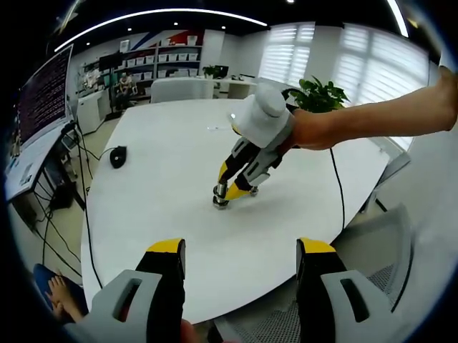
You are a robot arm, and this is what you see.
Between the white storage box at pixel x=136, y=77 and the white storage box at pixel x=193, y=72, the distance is 169.0 cm.
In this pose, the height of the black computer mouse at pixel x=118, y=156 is 3.2 cm.
